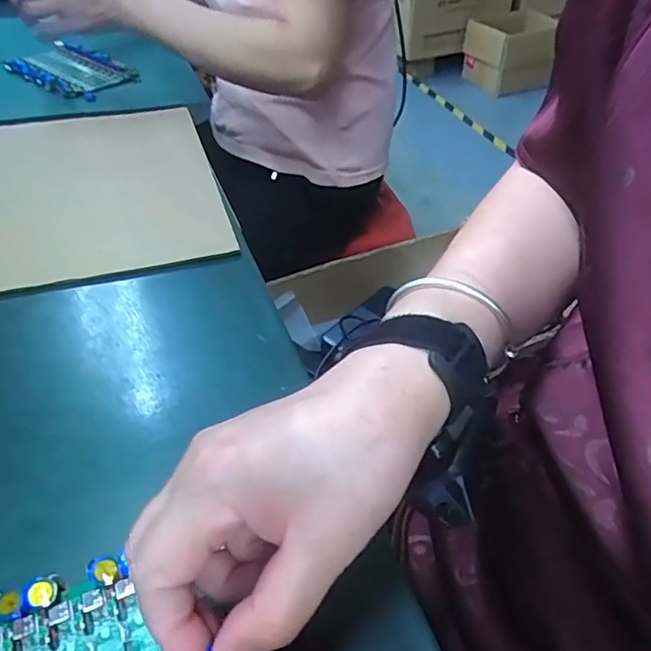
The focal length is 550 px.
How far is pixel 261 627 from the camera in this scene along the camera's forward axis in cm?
19.0

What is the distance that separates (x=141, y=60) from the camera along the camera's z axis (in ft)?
2.385

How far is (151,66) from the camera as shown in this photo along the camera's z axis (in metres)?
0.694

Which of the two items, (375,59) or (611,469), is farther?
(375,59)

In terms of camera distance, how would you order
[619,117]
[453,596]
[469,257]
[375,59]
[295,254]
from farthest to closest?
[295,254], [375,59], [453,596], [469,257], [619,117]

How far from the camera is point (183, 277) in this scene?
418mm

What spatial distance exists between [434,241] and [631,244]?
526 mm

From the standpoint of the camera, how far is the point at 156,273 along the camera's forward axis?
418mm

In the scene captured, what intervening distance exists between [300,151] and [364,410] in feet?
2.087

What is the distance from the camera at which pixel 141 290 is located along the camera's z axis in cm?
40.2

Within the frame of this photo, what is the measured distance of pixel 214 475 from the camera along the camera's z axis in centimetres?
18.6

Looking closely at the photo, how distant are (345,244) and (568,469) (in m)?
0.684

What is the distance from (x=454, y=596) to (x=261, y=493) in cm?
19.5

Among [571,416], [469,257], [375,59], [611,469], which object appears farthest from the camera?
[375,59]

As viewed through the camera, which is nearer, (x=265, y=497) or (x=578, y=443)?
(x=265, y=497)

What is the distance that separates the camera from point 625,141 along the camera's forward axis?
18.0 cm

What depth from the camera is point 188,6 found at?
66.6 cm

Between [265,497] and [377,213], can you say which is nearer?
[265,497]

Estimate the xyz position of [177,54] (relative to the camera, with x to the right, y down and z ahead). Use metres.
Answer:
(-0.172, -0.316, 0.661)

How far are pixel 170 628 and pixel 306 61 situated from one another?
0.630m

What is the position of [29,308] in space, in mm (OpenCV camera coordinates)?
(-208, -12, 396)

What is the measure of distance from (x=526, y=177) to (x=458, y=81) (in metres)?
2.422

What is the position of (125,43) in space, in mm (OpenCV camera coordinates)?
(-259, -365, 738)
